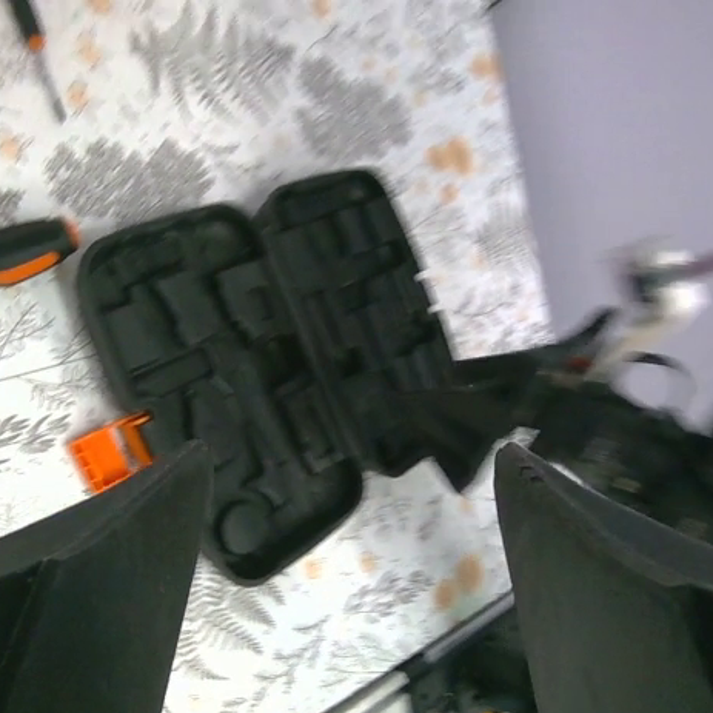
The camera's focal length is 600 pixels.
Input: What about the black-and-orange screwdriver handle located at (11, 254), within 0.12 meters of the jaw tips? True or false?
Output: False.
Input: How far forward must the end effector still travel before its fingertips come level with the black tool case located at (264, 338) in m?
Output: 0.229 meters.
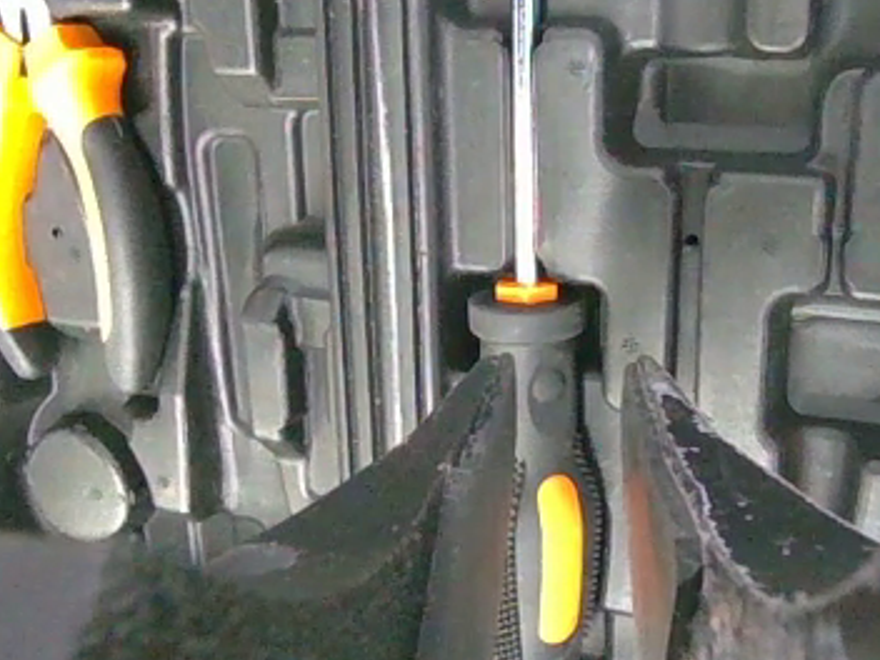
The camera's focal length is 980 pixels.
Input: What about the pliers located at (38, 73), within 0.3 meters of the jaw tips? True or false?
Output: True.
Input: How far forward must the end effector still travel before its fingertips come level with the screwdriver located at (531, 323) in m?
Output: 0.037 meters.
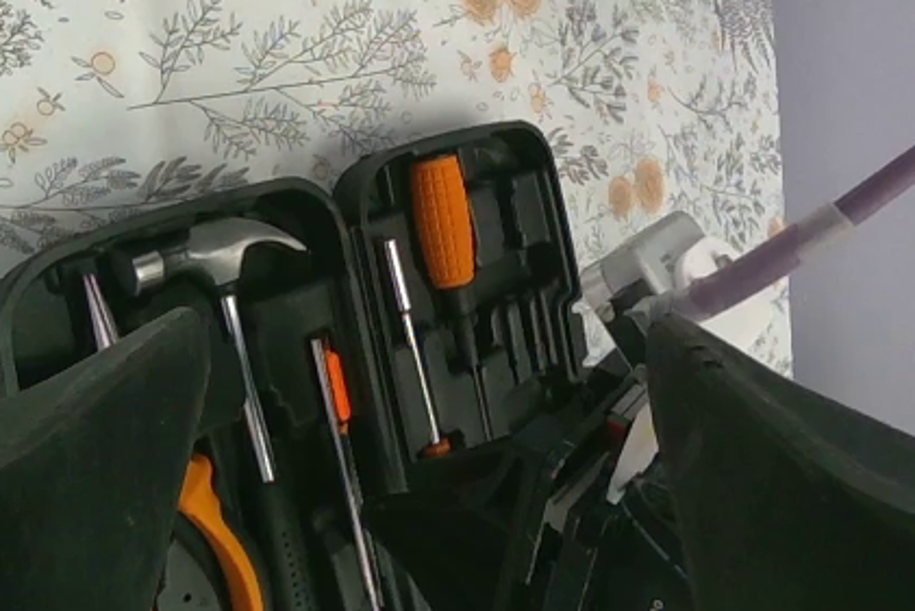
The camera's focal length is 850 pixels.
Input: What about the hammer located at (214, 248), within 0.1 meters of the jaw tips? True or false?
Output: False.
Input: How far forward must the end effector still travel before its fingertips come level with the black case located at (331, 288) in m?
Output: 0.120 meters.
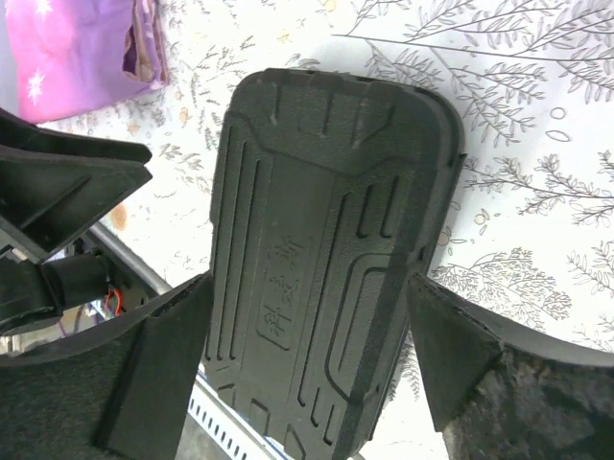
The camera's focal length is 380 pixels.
Input: What about the black case located at (338, 170), within 0.04 meters of the jaw tips? True or false?
Output: False.
